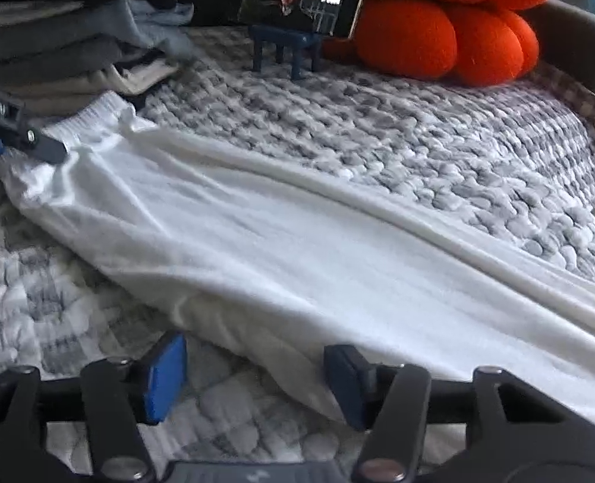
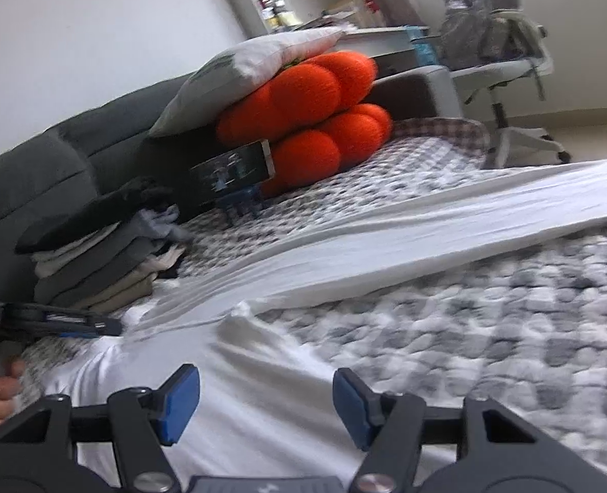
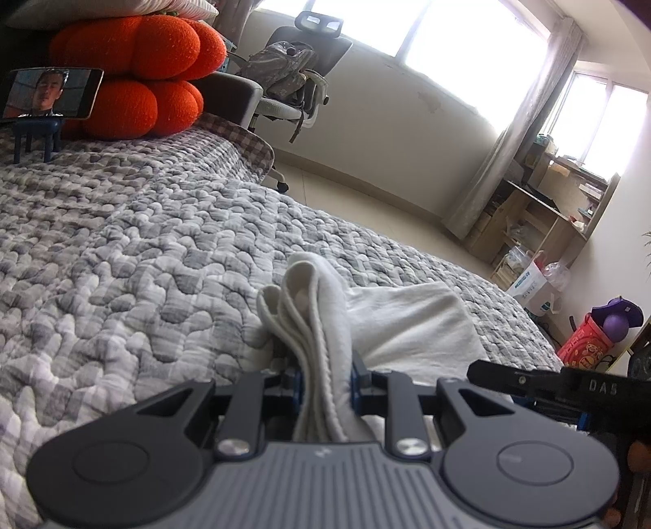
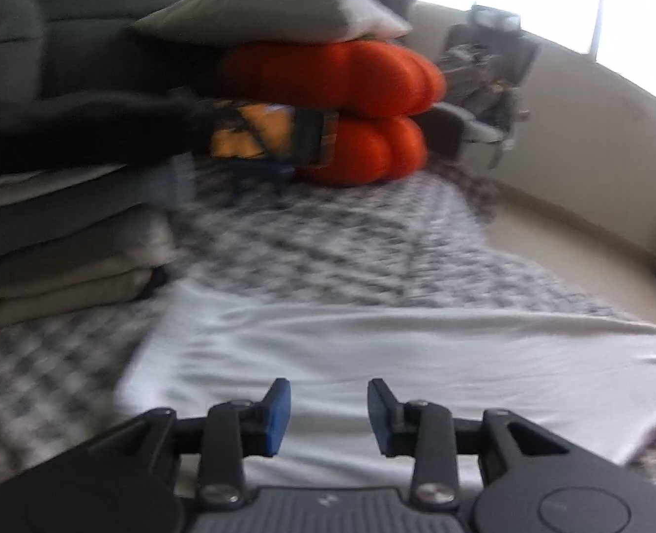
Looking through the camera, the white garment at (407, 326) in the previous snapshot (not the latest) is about 7.6 in away.
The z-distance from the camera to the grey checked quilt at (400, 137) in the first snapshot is 13.3 in.
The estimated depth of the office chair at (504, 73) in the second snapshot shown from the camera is 45.7 in.
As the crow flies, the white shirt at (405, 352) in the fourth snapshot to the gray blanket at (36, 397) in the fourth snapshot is 10.0 in.
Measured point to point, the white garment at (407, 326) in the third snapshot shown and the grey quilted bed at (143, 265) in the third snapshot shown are 6.9 in apart.
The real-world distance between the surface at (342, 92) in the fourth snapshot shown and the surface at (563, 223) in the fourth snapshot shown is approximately 82.1 in.
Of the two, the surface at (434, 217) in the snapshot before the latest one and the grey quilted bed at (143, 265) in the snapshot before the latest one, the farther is the surface at (434, 217) in the snapshot before the latest one.
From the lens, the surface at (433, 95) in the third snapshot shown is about 73.2 in away.
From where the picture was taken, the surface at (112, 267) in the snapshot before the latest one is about 6.2 in away.
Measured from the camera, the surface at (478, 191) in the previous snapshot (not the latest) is 82.0 in away.
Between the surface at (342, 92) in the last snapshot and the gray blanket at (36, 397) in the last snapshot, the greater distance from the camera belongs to the surface at (342, 92) in the last snapshot.
